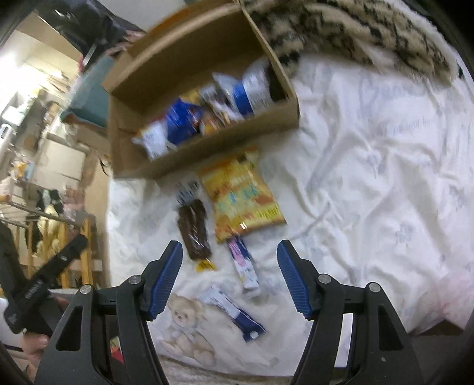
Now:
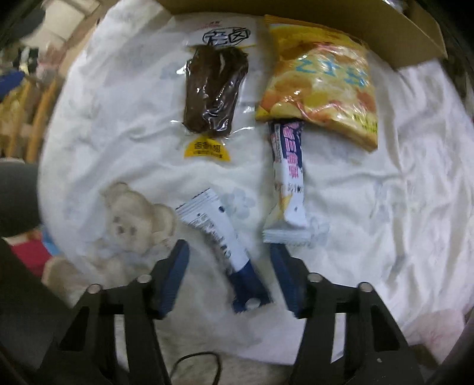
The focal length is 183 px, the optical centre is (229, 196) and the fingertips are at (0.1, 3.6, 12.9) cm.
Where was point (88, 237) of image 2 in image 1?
[162, 327]
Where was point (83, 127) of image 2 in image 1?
[137, 267]
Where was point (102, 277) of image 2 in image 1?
[177, 348]
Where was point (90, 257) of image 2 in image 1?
[167, 339]
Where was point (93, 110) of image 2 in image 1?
[139, 256]
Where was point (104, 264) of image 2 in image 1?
[176, 340]
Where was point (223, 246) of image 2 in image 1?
[224, 309]
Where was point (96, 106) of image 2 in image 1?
[140, 254]
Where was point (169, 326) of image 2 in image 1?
[223, 364]
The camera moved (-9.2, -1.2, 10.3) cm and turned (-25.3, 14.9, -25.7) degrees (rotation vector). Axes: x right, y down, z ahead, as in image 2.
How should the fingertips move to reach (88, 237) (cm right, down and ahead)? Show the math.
In image 1: (162, 327)
Lens distortion: too large to triangulate
Depth ≈ 14.1 cm
Right of the camera ≈ -14.3 cm
Down from the camera ≈ 4.1 cm
From the fingertips = (right, down, depth) - fingertips = (-14.3, 4.1, 14.1) - (0.1, 3.6, 12.9) = (-14.4, 0.5, 1.2) cm
Would the fingertips close on that exact spot? no
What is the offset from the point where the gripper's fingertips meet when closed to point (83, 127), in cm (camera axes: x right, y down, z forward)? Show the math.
In image 1: (137, 267)
Lens distortion: too large to triangulate
Depth ≈ 14.6 cm
Right of the camera ≈ -16.6 cm
Down from the camera ≈ -7.9 cm
From the fingertips = (right, down, depth) - fingertips = (-16.6, -7.9, 14.6) - (0.1, 3.6, 12.9) = (-16.7, -11.5, 1.7) cm
Would the fingertips close on that exact spot? no
